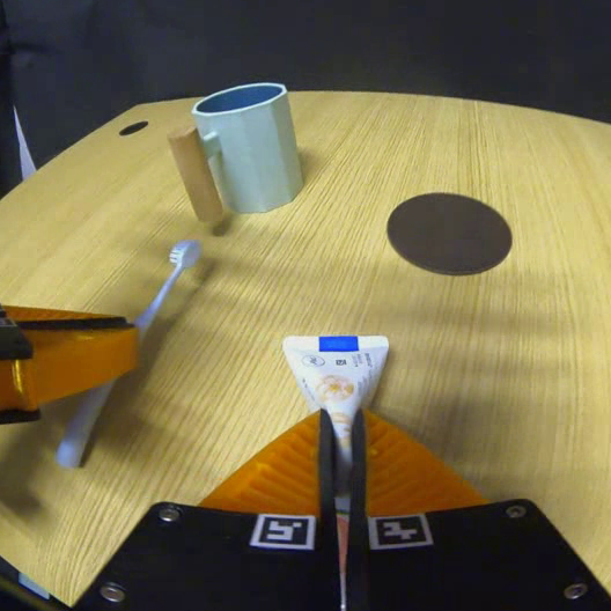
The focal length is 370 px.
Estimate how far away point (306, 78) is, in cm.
49.6
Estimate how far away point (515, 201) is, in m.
0.261
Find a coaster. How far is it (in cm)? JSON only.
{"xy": [449, 233], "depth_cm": 23.9}
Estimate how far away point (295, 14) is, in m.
0.404
